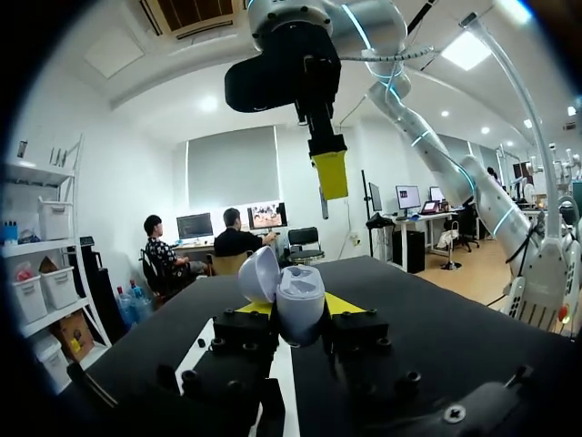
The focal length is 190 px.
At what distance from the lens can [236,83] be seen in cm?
13.3

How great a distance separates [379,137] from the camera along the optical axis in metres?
2.843

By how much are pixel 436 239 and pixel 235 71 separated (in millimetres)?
3778

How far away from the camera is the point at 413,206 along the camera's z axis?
247.5 cm

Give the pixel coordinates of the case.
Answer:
(293, 302)

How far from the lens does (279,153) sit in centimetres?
289.4

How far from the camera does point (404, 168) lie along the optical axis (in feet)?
9.481

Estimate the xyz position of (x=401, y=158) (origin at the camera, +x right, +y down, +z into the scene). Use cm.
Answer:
(177.3, -110.2, 288.0)

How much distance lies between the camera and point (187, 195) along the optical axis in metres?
2.794

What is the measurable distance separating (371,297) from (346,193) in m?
0.304

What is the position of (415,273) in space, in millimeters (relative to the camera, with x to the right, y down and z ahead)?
(1505, 671, 2114)

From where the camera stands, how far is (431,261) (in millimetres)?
2316

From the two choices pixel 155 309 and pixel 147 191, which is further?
pixel 147 191

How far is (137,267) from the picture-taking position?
1648 mm

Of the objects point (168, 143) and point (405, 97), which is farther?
point (168, 143)

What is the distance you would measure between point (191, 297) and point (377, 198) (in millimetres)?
2399

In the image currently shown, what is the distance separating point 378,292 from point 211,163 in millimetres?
3133

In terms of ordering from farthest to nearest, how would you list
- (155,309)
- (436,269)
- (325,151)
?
1. (436,269)
2. (155,309)
3. (325,151)
